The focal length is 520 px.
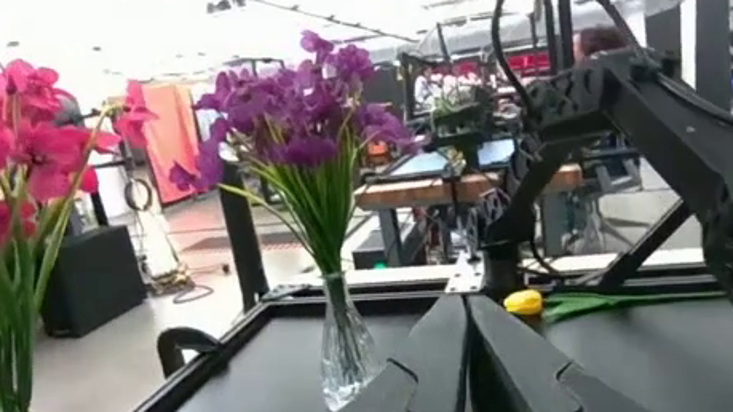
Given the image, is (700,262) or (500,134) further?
(500,134)

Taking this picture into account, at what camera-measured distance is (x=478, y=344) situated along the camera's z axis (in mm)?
84

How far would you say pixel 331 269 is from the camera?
1.683 ft

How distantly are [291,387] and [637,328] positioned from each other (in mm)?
409

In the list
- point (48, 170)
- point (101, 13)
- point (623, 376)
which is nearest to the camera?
point (48, 170)

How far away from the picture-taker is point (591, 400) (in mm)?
60

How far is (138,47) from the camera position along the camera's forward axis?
16.275 feet

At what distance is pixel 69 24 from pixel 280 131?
5031 mm

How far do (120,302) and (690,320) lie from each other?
3.674 m

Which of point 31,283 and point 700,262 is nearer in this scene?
point 31,283

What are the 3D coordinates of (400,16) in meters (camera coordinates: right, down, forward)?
(0.342, -1.842, 5.133)

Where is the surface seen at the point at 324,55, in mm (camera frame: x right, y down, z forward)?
(-34, -129, 455)

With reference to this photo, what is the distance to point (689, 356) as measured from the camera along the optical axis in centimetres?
49.2

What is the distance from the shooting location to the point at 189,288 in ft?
12.891

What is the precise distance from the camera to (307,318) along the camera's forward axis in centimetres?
78.3

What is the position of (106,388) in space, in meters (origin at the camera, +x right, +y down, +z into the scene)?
(-1.269, 0.901, 2.628)

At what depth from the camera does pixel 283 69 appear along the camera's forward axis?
458mm

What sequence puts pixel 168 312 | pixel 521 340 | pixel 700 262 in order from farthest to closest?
pixel 168 312 > pixel 700 262 > pixel 521 340

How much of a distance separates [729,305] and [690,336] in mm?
95

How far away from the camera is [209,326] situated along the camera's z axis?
3.171 metres

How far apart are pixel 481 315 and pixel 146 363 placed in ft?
10.157

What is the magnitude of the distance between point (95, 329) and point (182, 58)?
2.718 m

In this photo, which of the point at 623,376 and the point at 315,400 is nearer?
the point at 623,376
